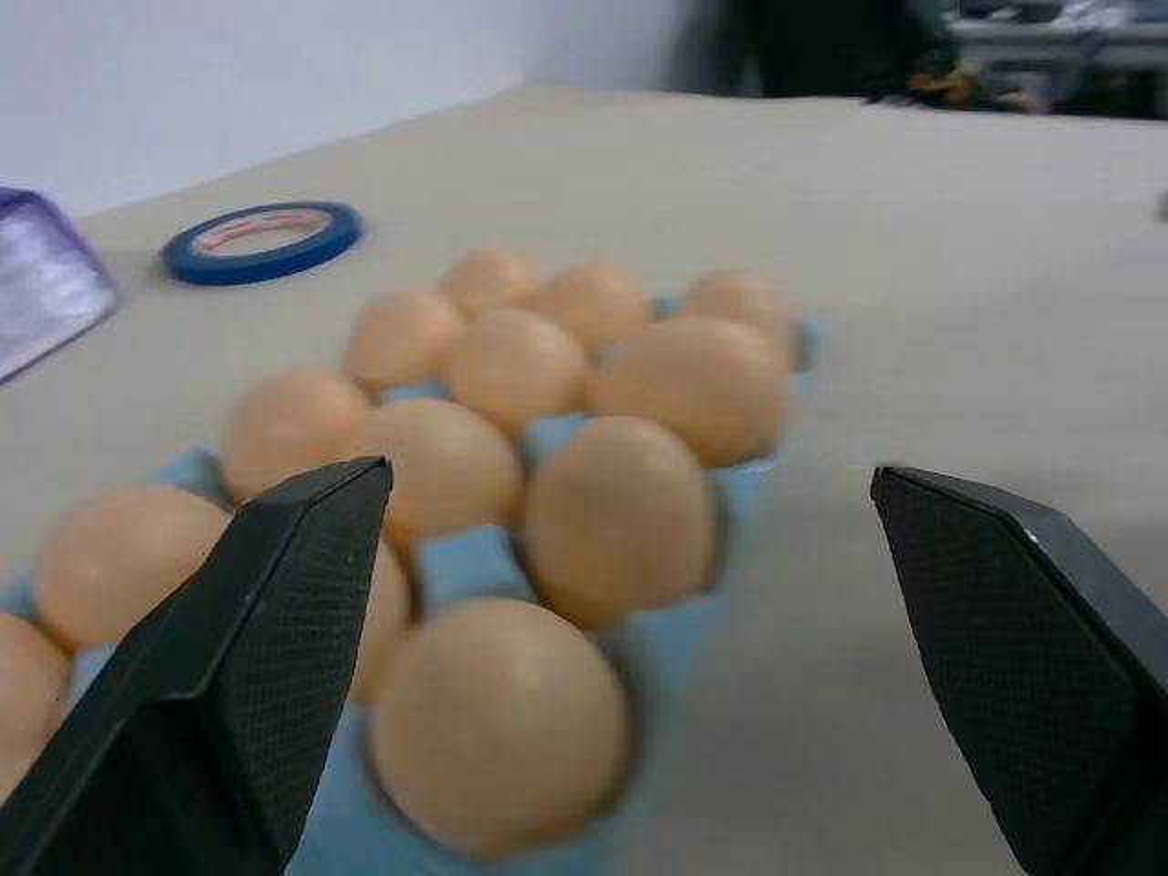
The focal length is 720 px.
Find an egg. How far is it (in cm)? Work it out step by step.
Location: (500, 730)
Endpoints: (411, 820), (588, 643)
Apparent span = sqrt((588 - 411)**2 + (820 - 643)**2) = 250 px
Real span ~ 4.4 cm
Distance from the camera = focal length * real span / apparent span = 720 * 4.4 / 250 = 12.7 cm
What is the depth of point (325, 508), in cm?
7.9
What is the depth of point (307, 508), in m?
0.076
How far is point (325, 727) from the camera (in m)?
0.077
